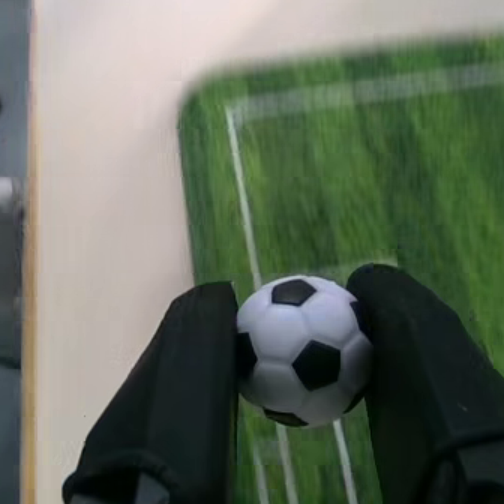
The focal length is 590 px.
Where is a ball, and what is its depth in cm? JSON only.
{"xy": [302, 342], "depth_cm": 8.2}
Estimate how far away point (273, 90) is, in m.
0.16
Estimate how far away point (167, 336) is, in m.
0.08
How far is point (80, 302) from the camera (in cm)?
14.0
